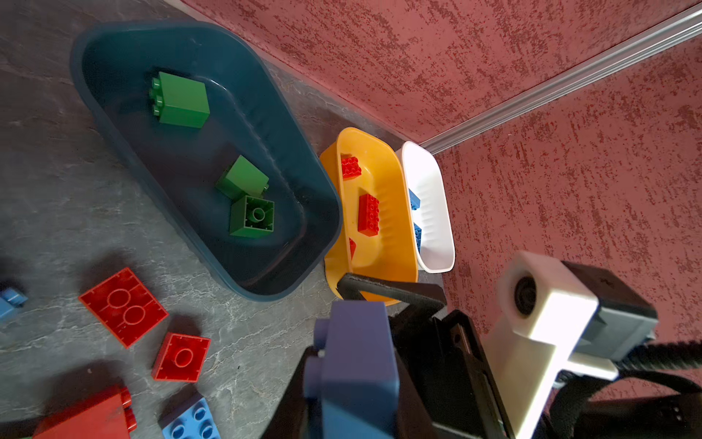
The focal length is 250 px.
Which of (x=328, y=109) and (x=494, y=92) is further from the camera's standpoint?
(x=494, y=92)

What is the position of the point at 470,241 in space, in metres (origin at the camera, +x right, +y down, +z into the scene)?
(0.319, 0.059, 0.645)

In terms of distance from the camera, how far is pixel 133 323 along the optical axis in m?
0.189

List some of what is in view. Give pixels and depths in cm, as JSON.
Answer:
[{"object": "teal tub", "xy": [114, 57], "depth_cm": 19.9}, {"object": "orange tub", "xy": [388, 244], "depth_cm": 45.0}]

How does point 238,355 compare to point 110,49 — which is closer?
point 110,49

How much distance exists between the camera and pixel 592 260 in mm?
487

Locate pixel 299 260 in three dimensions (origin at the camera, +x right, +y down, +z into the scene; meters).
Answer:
(-0.057, 0.046, 0.289)

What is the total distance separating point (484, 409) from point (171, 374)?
226 millimetres

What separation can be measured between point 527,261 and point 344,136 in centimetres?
28.7

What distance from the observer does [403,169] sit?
0.450m

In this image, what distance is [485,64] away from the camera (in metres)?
0.463

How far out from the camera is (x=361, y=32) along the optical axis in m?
0.372

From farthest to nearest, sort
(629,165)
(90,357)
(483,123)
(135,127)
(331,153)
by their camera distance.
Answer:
(483,123)
(629,165)
(331,153)
(135,127)
(90,357)

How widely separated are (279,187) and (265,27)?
8.73 inches

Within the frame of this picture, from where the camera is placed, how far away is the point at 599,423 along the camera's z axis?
142 mm

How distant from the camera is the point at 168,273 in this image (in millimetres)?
229

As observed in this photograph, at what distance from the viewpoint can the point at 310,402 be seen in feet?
0.231

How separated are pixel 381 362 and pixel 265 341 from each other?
250 mm
